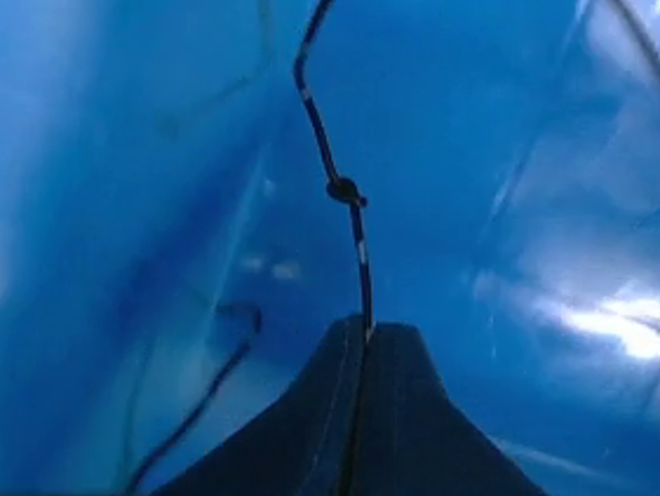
1. Where along the depth axis is point (527, 41), counting from the camera (centimetres)?
15.0
2. Estimate how far point (344, 182) lies from point (496, 191) in the physical scene. (in centimetres)
2.7
3. Estimate how far from the lens point (435, 327) is. (in centimetres)
16.9
4. how far away is point (496, 191) from the camera in this shot
(in centimetres)
15.9
5. Estimate the distance between the camera and point (477, 116). (in centimetres)
15.5
